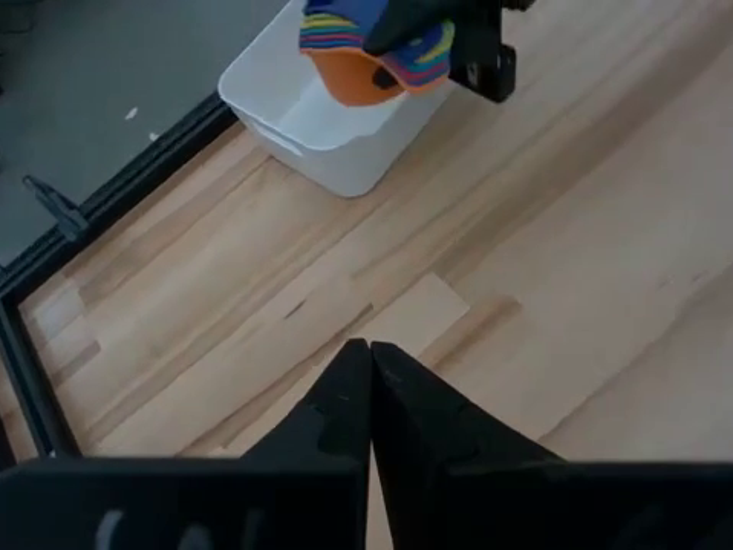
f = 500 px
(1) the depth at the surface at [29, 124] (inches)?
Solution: 72.7 in.
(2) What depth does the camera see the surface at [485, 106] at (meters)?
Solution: 0.425 m.
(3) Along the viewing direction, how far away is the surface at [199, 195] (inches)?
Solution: 17.9 in.
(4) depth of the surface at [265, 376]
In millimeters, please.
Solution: 373 mm.
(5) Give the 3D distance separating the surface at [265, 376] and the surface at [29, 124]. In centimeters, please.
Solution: 204.7 cm.
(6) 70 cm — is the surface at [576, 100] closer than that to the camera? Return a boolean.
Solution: True
